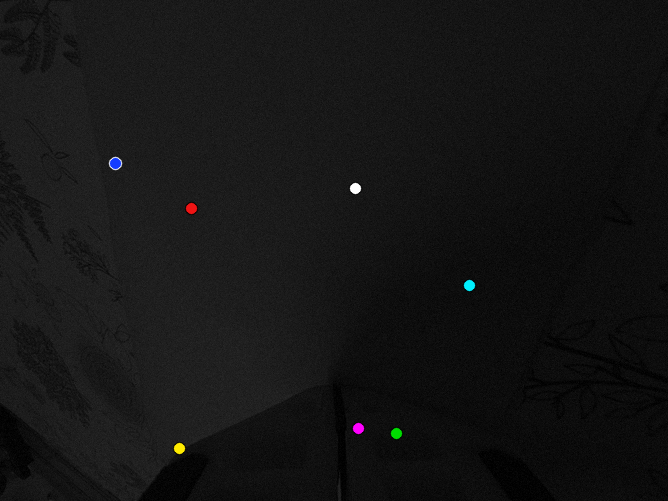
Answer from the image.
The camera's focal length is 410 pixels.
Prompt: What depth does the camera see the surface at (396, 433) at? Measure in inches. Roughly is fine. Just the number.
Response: 3

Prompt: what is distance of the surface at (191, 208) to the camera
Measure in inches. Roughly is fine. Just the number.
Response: 3

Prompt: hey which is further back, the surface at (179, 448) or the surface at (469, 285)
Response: surface at (179, 448)

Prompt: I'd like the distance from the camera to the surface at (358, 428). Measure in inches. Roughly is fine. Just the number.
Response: 3

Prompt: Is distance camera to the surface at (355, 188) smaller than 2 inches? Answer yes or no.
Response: No

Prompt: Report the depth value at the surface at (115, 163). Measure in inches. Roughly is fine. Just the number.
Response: 4

